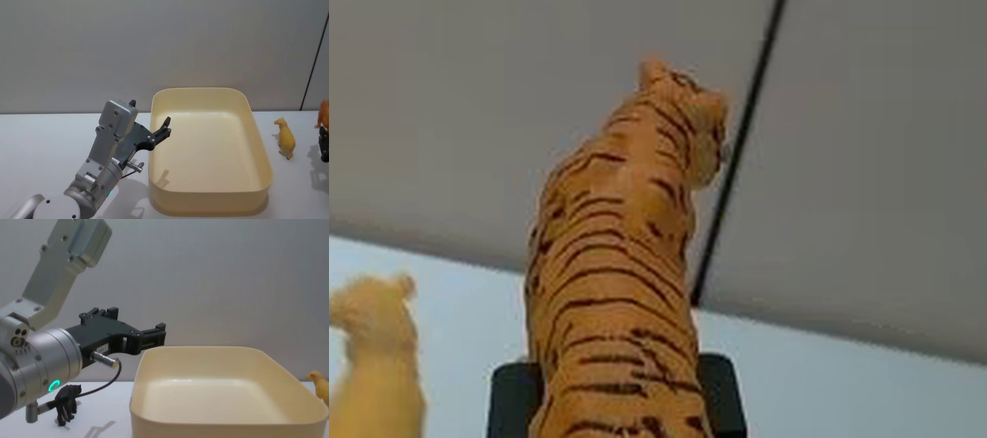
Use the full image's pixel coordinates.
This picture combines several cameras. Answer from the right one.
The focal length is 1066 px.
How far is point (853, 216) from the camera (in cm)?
39.2
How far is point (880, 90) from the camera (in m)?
0.367
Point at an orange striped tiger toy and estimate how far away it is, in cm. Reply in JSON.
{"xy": [632, 280], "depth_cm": 16.5}
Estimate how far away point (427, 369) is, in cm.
35.6
